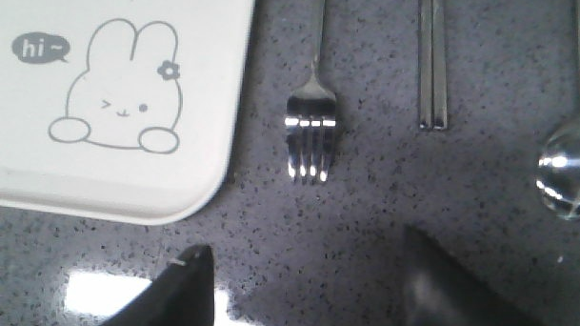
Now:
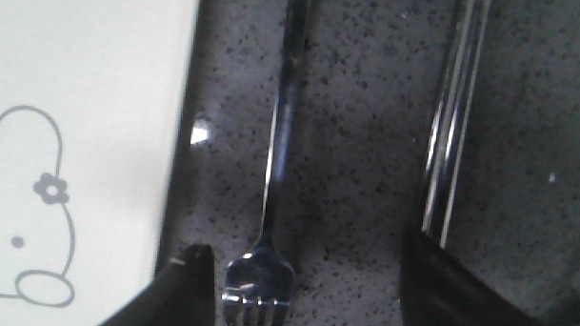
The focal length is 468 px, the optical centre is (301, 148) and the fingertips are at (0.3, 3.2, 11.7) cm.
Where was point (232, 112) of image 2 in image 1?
[285, 15]
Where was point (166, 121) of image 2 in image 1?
[243, 20]
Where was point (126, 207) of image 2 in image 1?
[217, 77]
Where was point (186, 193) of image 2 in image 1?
[256, 70]
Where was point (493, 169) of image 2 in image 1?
[471, 33]
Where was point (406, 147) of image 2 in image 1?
[405, 25]
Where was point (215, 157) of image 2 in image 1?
[276, 45]
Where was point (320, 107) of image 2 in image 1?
[343, 7]
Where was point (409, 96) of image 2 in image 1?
out of view
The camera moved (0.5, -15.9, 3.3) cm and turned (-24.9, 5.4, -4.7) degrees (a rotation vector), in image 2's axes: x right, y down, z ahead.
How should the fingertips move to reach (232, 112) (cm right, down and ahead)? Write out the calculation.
Match in image 1: (285, 15)
Lens distortion: small
With the camera's turn undone = (285, 15) rotated by (24.9, -5.4, 4.7) degrees = (254, -261)
Disparity in y = -261 - 112 = -373 px
Pixels from centre = -261 - 148 = -409 px
Depth = (focal length * move down - pixels from centre * move ahead) / disparity = (468 * (-15.9) - (-409) * 3.3) / (-373) = (-7441.2 - (-1349.7)) / (-373) = -6091.5 / (-373) = 16.3 cm
Right of the camera = (x - centre x) * depth / focal length = (232 - 301) * 16.3 / 468 = -2.4 cm
Down from the camera = (y - centre y) * depth / focal length = (112 - 148) * 16.3 / 468 = -1.3 cm
Offset = (right, down, depth) - fingertips = (-2.4, -1.3, 16.3) - (0.3, 3.2, 11.7) = (-2.7, -4.5, 4.6) cm
Between the fingers? no
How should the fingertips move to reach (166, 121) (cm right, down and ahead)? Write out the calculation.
Match in image 1: (243, 20)
Lens distortion: small
With the camera's turn undone = (243, 20) rotated by (24.9, -5.4, 4.7) degrees = (199, -261)
Disparity in y = -261 - 121 = -382 px
Pixels from centre = -261 - 148 = -409 px
Depth = (focal length * move down - pixels from centre * move ahead) / disparity = (468 * (-15.9) - (-409) * 3.3) / (-382) = (-7441.2 - (-1349.7)) / (-382) = -6091.5 / (-382) = 15.9 cm
Right of the camera = (x - centre x) * depth / focal length = (166 - 301) * 15.9 / 468 = -4.6 cm
Down from the camera = (y - centre y) * depth / focal length = (121 - 148) * 15.9 / 468 = -0.9 cm
Offset = (right, down, depth) - fingertips = (-4.6, -0.9, 15.9) - (0.3, 3.2, 11.7) = (-4.9, -4.1, 4.2) cm
Between the fingers? no
